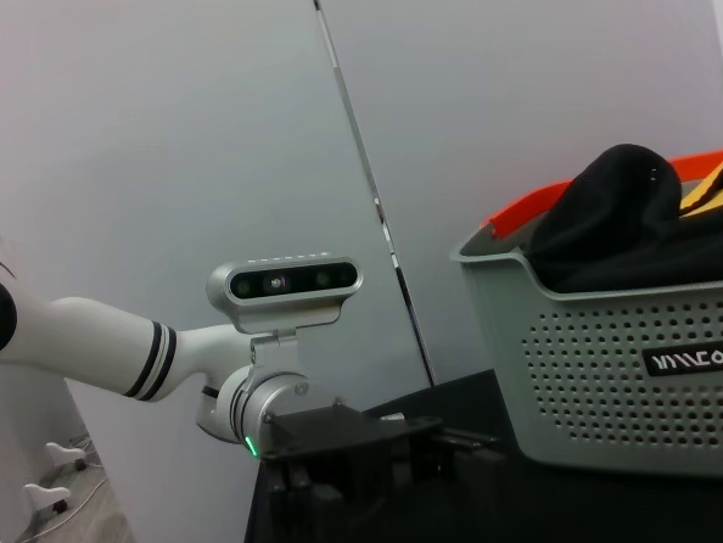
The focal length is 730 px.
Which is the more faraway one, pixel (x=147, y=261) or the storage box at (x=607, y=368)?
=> pixel (x=147, y=261)
